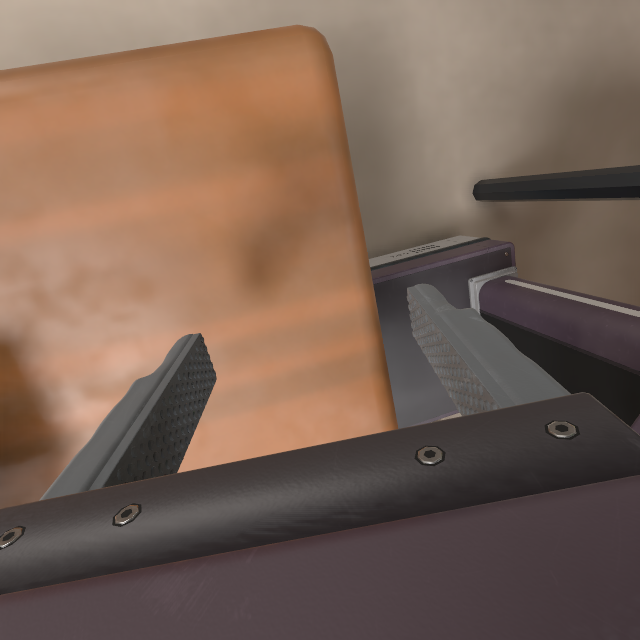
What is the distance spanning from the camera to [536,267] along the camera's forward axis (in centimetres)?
127.3

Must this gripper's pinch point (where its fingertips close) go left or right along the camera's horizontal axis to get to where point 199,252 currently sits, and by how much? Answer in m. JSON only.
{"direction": "left", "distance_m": 0.065}

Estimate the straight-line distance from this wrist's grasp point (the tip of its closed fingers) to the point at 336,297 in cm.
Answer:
8.8

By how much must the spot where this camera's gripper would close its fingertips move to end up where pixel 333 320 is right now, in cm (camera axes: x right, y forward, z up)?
(1.4, 8.8, 0.6)

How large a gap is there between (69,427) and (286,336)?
0.141 meters

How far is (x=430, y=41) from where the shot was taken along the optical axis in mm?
1029

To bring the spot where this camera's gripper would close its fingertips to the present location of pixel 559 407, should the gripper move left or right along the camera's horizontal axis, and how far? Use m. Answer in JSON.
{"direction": "right", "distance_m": 0.045}

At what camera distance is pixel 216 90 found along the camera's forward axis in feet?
0.733

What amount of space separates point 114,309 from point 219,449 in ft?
0.367

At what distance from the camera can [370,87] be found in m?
1.023

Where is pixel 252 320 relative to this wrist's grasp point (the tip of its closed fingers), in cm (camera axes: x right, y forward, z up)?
(-3.7, 7.5, 0.6)

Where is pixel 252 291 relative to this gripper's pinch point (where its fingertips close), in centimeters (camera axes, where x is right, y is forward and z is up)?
(-3.6, 7.0, 2.4)

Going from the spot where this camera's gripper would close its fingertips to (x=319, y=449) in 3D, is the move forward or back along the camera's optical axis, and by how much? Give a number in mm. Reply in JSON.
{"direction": "back", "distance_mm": 112}

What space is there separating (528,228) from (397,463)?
134.3cm

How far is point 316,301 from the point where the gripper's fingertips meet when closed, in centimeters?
8.4

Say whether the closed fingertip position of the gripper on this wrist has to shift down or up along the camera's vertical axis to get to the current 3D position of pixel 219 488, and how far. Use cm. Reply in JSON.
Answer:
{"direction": "down", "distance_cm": 2.2}

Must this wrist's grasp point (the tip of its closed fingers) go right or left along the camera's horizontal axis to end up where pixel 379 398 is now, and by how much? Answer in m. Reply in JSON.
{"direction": "right", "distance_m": 0.048}

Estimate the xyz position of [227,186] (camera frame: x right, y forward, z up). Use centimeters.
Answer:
(-5.2, 23.7, 7.6)

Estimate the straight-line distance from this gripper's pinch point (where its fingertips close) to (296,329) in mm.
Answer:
84

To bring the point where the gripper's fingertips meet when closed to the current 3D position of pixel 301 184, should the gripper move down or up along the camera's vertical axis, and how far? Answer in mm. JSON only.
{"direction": "up", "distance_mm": 86}
